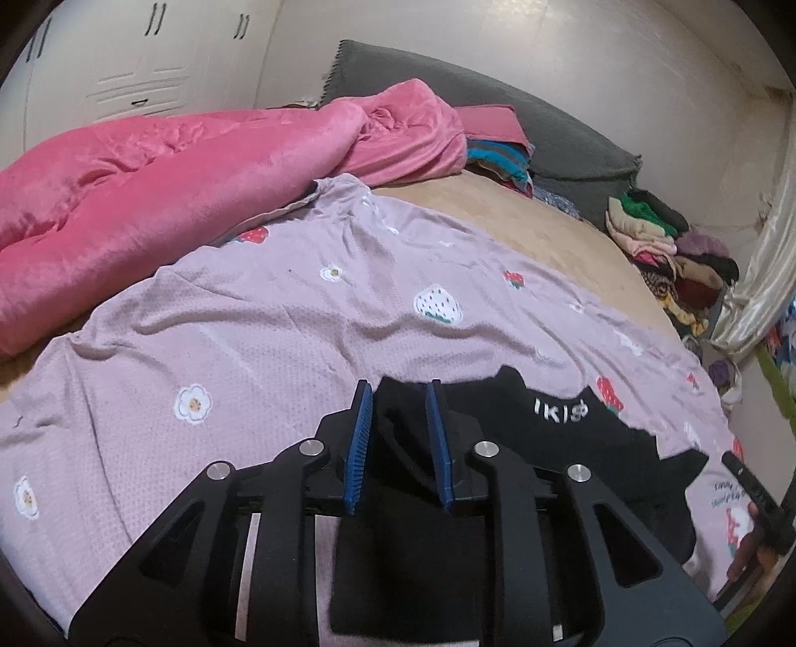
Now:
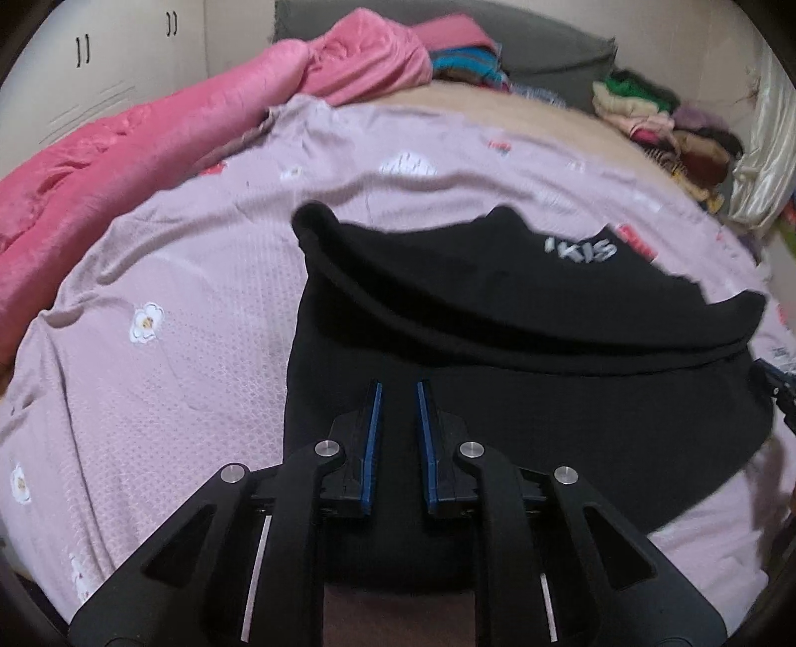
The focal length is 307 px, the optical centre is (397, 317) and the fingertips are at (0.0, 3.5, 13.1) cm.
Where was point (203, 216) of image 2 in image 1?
[253, 307]
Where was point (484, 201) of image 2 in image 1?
[494, 354]
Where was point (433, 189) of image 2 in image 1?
[456, 337]
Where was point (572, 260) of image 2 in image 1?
[553, 420]
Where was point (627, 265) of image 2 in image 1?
[595, 423]
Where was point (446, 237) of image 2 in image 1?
[459, 393]
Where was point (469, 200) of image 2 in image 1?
[482, 352]
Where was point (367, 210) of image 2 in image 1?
[402, 354]
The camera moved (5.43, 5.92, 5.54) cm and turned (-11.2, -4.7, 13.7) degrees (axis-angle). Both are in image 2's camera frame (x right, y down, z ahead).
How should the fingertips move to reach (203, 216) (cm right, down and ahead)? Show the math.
Match in image 1: (253, 307)
Lens distortion: too large to triangulate
Depth ≈ 23.1 cm
Right of the camera ≈ -17.9 cm
Down from the camera ≈ -9.3 cm
Offset = (right, down, depth) - fingertips = (-17.9, -9.3, 23.1) - (0.0, 3.5, 13.1) = (-17.9, -12.8, 10.0) cm
Between the fingers? no
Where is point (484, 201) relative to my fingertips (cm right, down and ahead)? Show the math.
Match in image 1: (494, 354)
Lens distortion: too large to triangulate
Depth ≈ 27.4 cm
Right of the camera ≈ 8.4 cm
Down from the camera ≈ -11.2 cm
Offset = (right, down, depth) - fingertips = (8.4, -11.2, 27.4) - (0.0, 3.5, 13.1) = (8.4, -14.7, 14.3) cm
Between the fingers? no
